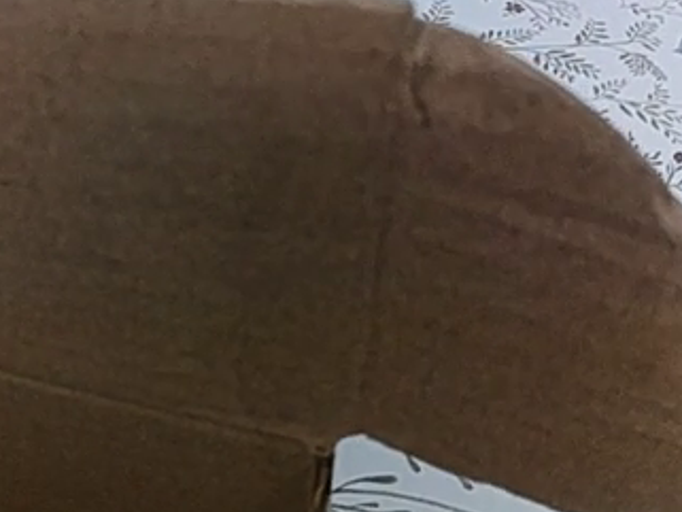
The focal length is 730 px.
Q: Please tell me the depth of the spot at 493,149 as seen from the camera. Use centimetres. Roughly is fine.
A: 6 cm
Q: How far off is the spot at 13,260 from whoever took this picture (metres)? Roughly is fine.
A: 0.07 m
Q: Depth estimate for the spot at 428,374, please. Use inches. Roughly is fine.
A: 3 in
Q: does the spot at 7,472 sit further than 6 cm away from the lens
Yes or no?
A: yes
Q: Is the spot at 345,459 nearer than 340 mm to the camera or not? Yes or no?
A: yes
